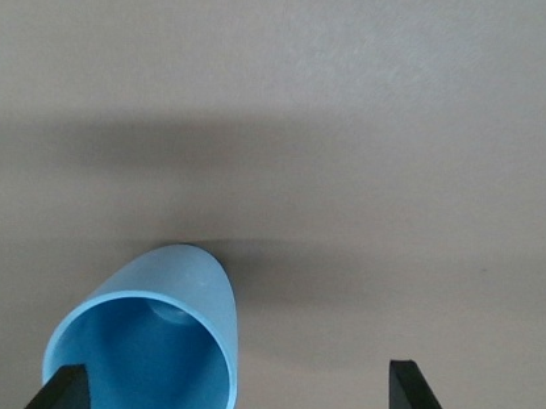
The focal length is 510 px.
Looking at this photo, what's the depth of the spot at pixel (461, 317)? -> 30.3 centimeters.
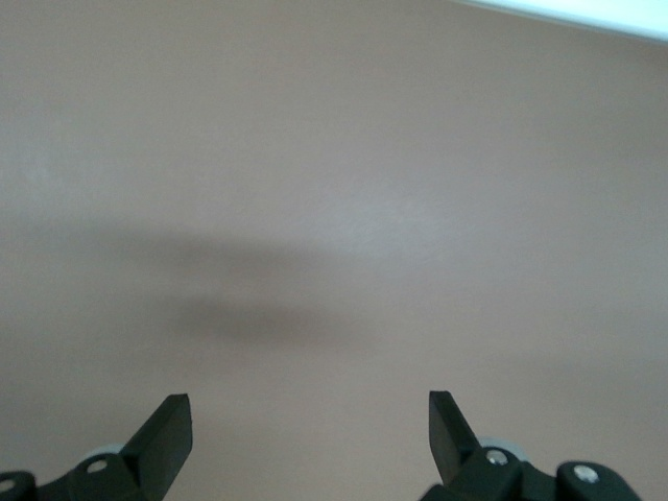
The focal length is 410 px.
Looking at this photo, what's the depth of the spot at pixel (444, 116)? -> 41.0 centimeters.
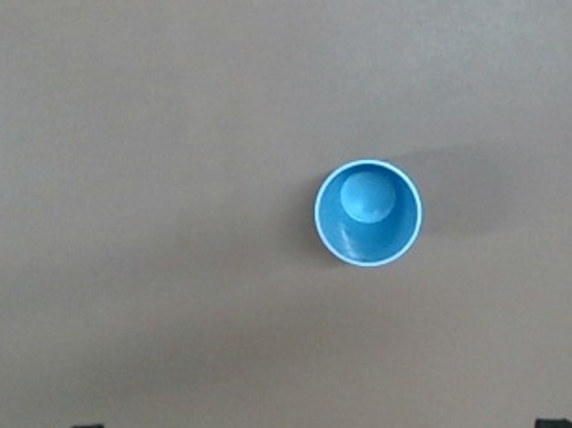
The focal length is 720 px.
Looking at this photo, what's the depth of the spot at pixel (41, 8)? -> 63.6 centimeters.
